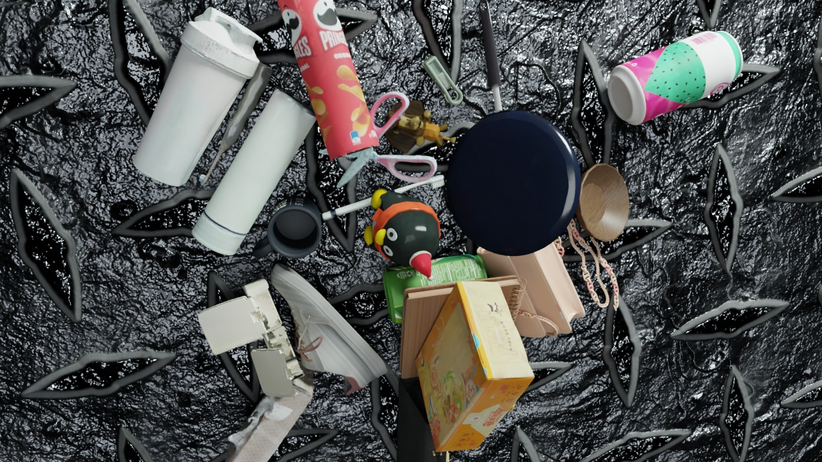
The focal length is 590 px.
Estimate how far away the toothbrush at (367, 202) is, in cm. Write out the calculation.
Edges: (322, 218), (444, 179)
Physical size across the line of sight: about 18.6 cm
Size in pixels = sqrt((444 - 322)^2 + (218 - 179)^2) = 128 px
Depth = focal length * physical size / size in pixels = 590 * 18.6 / 128 = 85.7 cm
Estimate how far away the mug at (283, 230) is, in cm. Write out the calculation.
Edges: (258, 242), (319, 242)
Physical size across the line of sight: about 8.5 cm
Size in pixels = 319 - 258 = 61 px
Depth = focal length * physical size / size in pixels = 590 * 8.5 / 61 = 82.2 cm
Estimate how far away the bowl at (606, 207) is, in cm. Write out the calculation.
Edges: (602, 163), (602, 241)
Physical size across the line of sight: about 11.7 cm
Size in pixels = 241 - 163 = 78 px
Depth = focal length * physical size / size in pixels = 590 * 11.7 / 78 = 88.5 cm
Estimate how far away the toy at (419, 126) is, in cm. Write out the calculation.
Edges: (410, 102), (454, 142)
Physical size across the line of sight: about 8.3 cm
Size in pixels = sqrt((454 - 410)^2 + (142 - 102)^2) = 59 px
Depth = focal length * physical size / size in pixels = 590 * 8.3 / 59 = 83.0 cm
